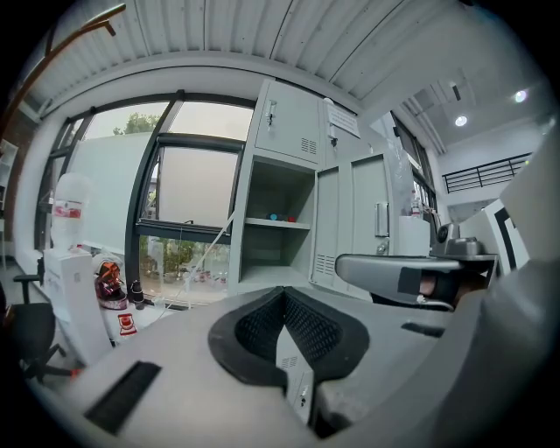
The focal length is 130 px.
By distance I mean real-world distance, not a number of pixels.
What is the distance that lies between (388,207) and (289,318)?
13.71 inches

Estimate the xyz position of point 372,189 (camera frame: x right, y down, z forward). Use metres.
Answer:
(0.260, -0.097, 0.326)

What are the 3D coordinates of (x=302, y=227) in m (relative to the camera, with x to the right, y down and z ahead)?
(0.082, 0.018, 0.498)

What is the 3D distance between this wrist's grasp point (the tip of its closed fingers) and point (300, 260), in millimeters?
475

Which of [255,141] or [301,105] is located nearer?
[255,141]

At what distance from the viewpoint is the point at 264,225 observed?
46.7cm

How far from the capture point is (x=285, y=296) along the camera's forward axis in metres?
0.097

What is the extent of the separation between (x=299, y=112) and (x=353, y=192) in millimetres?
438

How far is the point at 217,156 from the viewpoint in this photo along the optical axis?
110.8cm

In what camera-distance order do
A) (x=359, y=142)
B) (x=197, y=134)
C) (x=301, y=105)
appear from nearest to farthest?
(x=301, y=105) → (x=359, y=142) → (x=197, y=134)

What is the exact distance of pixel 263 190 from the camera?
2.633 ft

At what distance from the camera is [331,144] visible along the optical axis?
20.44 inches

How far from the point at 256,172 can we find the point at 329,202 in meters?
0.337

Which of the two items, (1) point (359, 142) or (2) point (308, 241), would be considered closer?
(2) point (308, 241)

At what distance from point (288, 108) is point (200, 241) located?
1.035 m

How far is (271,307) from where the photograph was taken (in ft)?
0.275

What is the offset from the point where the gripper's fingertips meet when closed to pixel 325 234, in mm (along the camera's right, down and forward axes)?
(143, -16, 327)

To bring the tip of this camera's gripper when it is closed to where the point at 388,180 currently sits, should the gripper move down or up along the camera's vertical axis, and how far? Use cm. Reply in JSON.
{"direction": "up", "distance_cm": 16.7}

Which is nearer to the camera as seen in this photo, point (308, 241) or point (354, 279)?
point (354, 279)

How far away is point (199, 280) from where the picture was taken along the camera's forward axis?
1.258 m

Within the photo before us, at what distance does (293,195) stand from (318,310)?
0.682 metres

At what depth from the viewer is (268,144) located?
42.8 centimetres

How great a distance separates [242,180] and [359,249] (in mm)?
404

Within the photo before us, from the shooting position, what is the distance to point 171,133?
0.886 metres

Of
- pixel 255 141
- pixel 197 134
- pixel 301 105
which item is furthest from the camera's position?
pixel 197 134

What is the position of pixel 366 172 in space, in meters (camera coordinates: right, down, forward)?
(0.257, -0.152, 0.343)

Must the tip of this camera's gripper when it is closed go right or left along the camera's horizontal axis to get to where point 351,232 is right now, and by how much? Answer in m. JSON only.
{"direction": "right", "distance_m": 0.195}
